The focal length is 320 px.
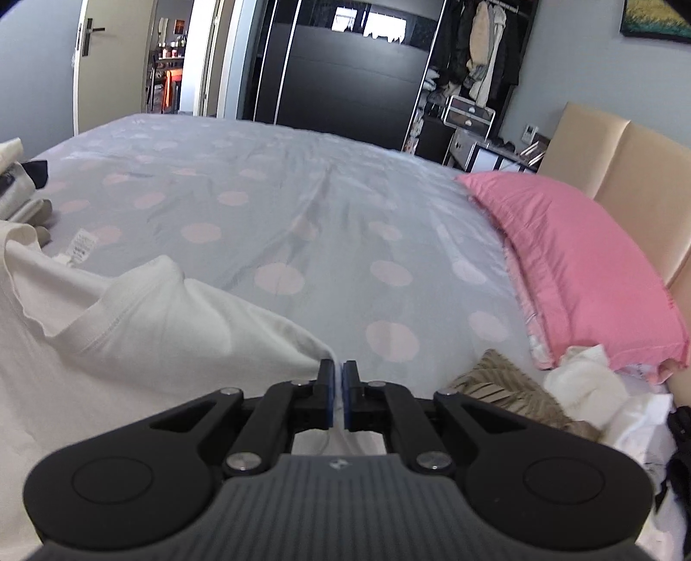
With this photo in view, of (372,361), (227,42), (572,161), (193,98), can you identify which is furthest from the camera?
(193,98)

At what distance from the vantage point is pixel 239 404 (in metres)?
0.084

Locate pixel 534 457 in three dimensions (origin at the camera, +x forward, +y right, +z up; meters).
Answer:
(0.052, 0.040, -0.034)

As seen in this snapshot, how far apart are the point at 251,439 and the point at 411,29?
217.7 cm

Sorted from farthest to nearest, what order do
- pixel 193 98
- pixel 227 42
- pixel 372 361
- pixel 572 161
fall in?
pixel 193 98
pixel 227 42
pixel 572 161
pixel 372 361

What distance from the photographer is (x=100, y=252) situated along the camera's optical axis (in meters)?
0.397

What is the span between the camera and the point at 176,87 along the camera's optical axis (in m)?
2.462

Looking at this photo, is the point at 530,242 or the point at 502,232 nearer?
the point at 530,242

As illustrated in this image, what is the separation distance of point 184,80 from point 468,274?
308.8 cm

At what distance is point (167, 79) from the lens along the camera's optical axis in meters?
2.413

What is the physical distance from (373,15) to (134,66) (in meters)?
1.580

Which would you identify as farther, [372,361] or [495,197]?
[495,197]

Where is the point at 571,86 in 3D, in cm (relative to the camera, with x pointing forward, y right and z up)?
(102.1, 110.0, 98.8)

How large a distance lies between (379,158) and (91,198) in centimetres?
86.2

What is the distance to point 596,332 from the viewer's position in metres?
0.419

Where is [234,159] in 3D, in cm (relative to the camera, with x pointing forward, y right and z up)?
(76.8, -28.0, 35.0)

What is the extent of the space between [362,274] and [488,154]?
1.098 m

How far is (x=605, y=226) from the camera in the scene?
1.762ft

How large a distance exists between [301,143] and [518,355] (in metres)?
0.899

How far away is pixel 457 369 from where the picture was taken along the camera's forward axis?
0.389m

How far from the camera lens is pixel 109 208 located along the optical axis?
489 millimetres

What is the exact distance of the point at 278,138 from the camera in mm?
980

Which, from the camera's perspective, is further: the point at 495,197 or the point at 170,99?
the point at 170,99
